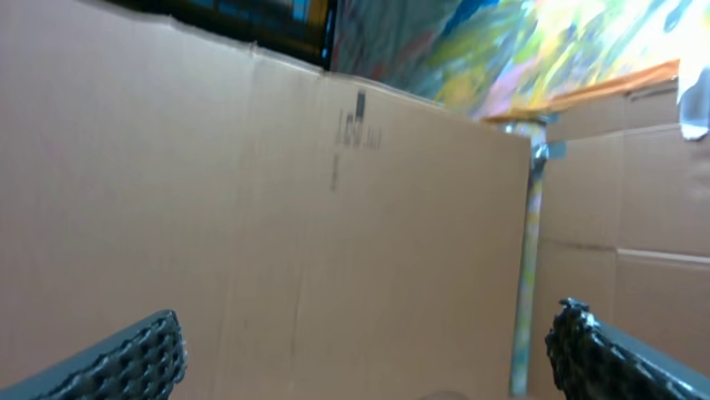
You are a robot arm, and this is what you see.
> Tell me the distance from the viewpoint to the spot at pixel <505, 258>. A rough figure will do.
The range from the camera to the spot at pixel <505, 258> is 104 cm.
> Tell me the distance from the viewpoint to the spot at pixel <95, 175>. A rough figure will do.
The range from the camera to the spot at pixel <95, 175> is 55 cm.
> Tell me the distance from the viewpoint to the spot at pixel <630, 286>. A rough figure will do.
The range from the camera to the spot at pixel <630, 286> is 87 cm.
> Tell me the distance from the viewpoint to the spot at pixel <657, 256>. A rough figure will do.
The range from the camera to the spot at pixel <657, 256> is 84 cm.
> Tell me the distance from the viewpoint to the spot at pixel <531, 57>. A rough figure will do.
The range from the camera to the spot at pixel <531, 57> is 119 cm.
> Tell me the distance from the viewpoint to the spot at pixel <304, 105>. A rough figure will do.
The range from the camera to the spot at pixel <304, 105> is 72 cm.
